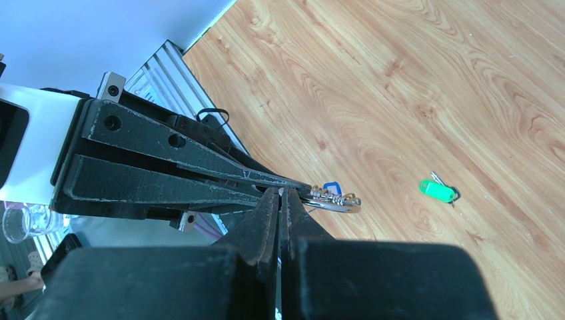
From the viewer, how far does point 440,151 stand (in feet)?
1.41

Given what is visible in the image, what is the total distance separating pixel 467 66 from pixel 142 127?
0.47 m

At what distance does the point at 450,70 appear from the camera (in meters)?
0.44

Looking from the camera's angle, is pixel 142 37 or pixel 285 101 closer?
pixel 285 101

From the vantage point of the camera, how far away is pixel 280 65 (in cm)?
53.2

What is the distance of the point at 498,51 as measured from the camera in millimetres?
416

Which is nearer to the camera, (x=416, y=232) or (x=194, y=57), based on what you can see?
(x=416, y=232)

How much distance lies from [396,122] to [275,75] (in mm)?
231

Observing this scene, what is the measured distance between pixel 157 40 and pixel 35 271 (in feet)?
6.53

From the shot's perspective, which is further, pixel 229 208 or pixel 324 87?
pixel 324 87

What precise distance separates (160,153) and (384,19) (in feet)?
1.52

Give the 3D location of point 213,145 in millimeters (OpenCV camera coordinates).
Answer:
(-45, -9, 195)

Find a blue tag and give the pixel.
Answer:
(331, 187)

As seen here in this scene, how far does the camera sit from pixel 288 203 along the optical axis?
0.12 m

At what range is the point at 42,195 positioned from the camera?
0.458 feet

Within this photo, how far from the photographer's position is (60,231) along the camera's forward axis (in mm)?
681

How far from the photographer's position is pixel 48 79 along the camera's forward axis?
0.54 meters

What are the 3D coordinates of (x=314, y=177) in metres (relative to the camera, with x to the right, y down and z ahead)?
(0.061, 0.033, 0.493)
